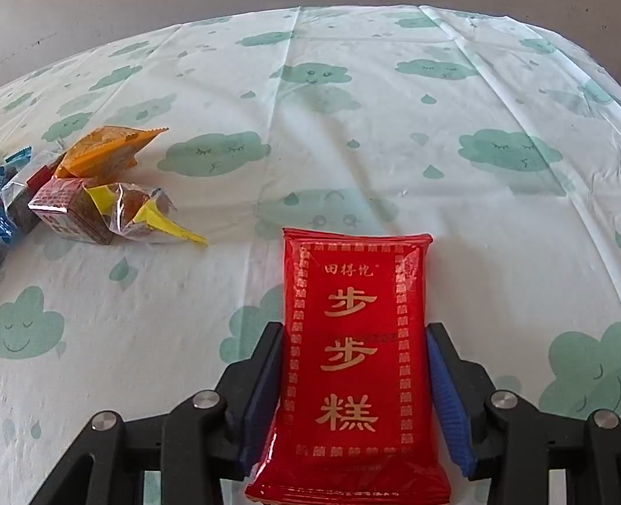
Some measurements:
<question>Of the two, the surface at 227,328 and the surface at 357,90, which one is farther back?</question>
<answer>the surface at 357,90</answer>
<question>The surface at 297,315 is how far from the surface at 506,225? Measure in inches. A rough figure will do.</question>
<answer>4 inches</answer>
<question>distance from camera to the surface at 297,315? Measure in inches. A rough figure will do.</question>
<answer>5 inches</answer>
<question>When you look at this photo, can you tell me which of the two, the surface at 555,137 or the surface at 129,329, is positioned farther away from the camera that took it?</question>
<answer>the surface at 555,137</answer>
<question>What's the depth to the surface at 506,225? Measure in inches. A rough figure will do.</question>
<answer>6 inches</answer>
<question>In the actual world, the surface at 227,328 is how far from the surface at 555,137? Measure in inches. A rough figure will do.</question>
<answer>9 inches</answer>
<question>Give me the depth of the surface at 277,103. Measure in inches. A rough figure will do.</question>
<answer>9 inches</answer>
